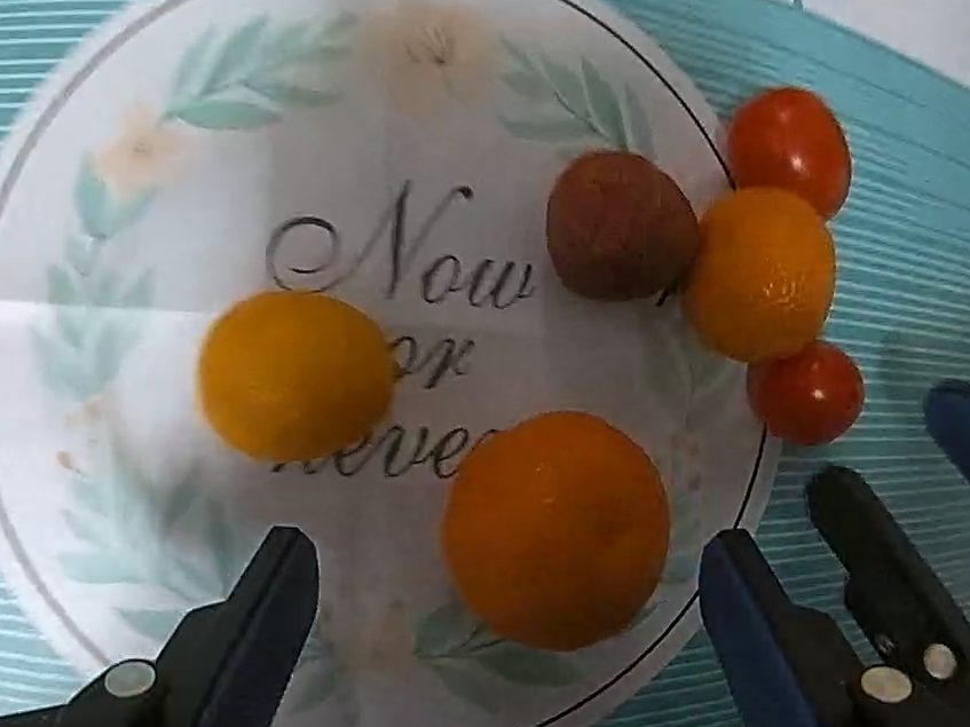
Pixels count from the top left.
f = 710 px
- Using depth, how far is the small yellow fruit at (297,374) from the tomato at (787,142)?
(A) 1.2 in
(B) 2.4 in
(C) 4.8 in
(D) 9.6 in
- C
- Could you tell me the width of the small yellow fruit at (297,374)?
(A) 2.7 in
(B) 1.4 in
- B
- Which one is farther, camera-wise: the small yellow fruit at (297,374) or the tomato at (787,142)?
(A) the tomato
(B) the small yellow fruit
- A
